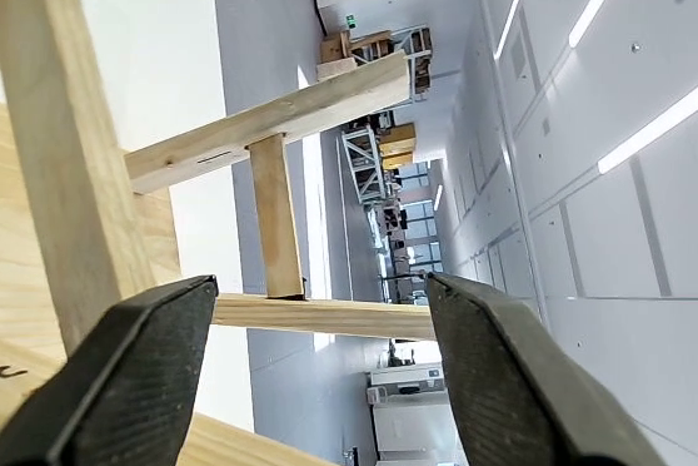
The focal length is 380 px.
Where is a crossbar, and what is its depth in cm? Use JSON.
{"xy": [323, 315], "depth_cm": 23.8}
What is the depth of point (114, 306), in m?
0.071
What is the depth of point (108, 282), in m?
0.097
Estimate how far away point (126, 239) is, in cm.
10.0
